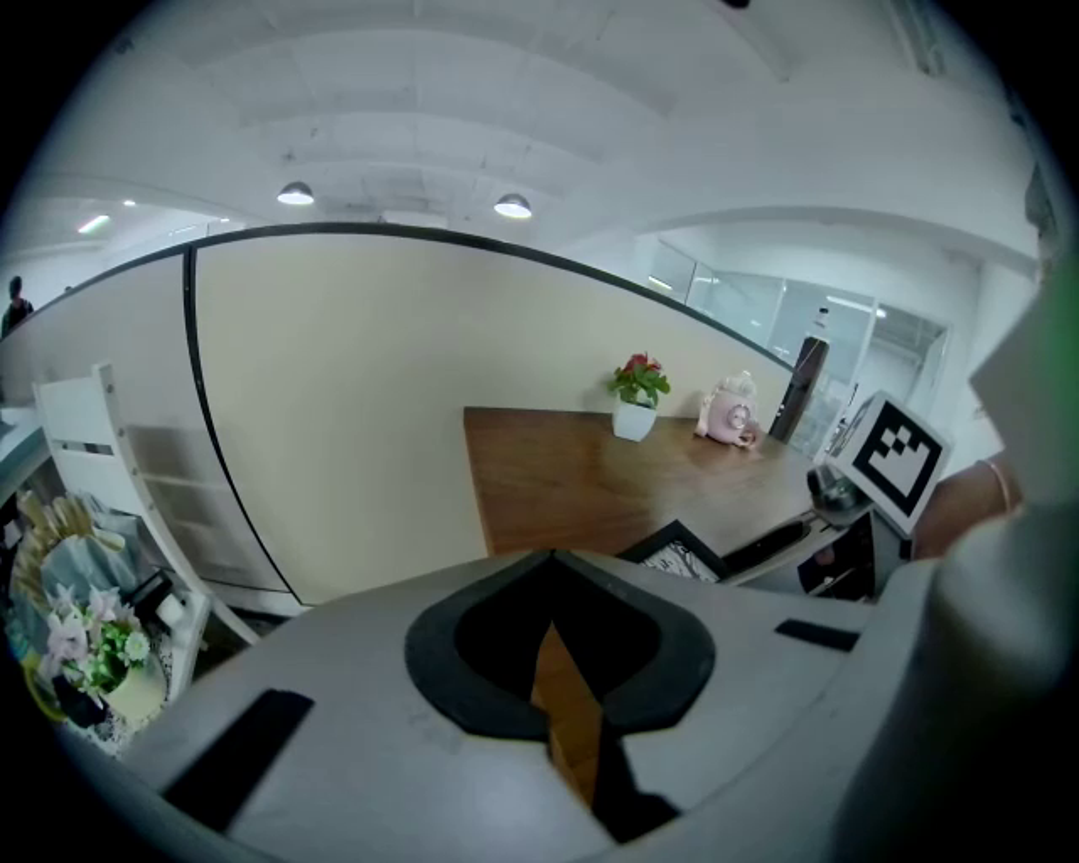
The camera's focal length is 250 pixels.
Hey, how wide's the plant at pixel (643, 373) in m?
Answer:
0.077 metres.
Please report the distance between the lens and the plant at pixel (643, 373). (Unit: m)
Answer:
0.403 metres.
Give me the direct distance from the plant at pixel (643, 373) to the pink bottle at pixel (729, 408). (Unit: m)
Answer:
0.274 metres.
